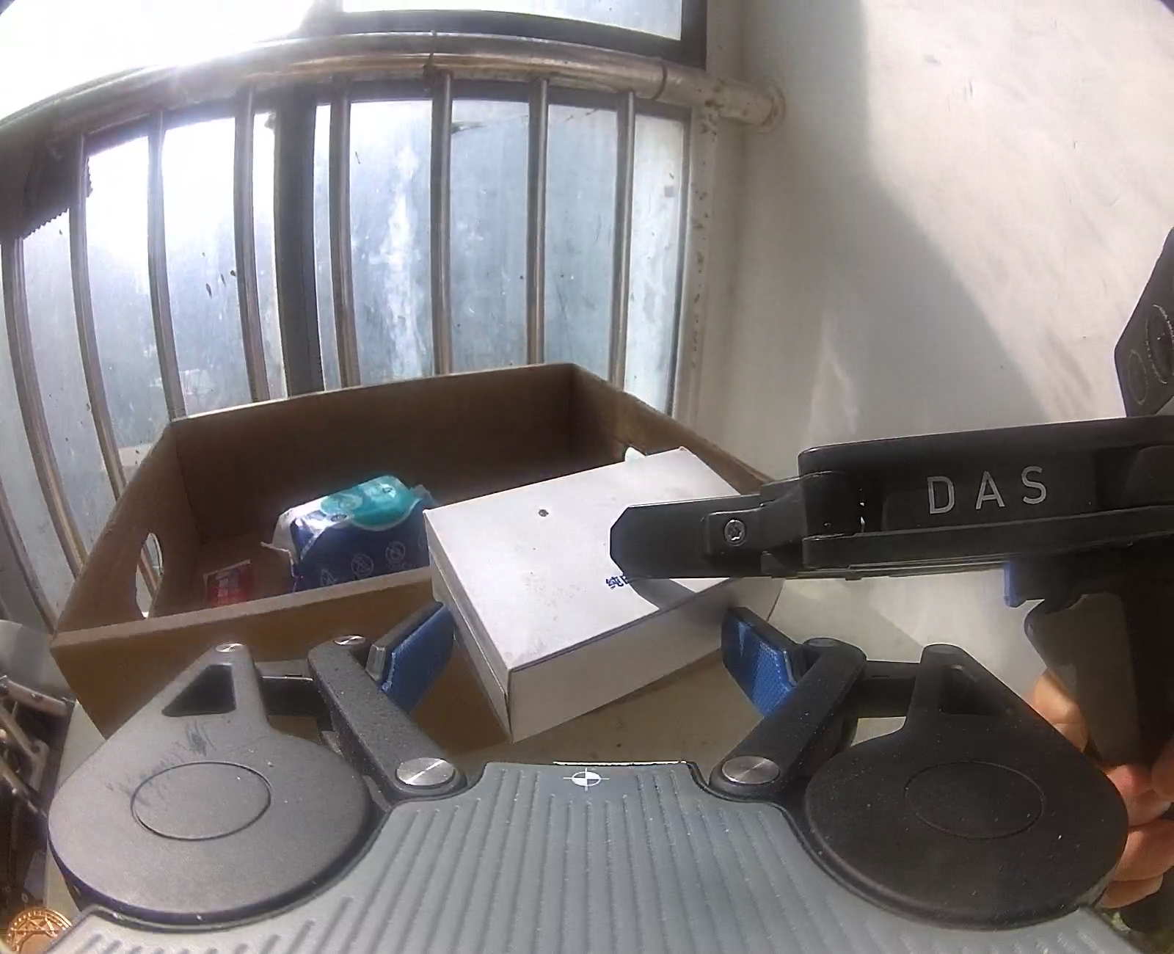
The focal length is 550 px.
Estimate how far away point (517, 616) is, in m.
0.133
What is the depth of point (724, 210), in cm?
81.0
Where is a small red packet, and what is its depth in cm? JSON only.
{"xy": [230, 584], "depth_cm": 35.9}
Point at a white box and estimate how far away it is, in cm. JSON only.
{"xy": [560, 637], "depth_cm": 12.8}
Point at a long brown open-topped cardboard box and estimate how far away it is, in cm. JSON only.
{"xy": [213, 488], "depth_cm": 38.7}
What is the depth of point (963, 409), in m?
0.517
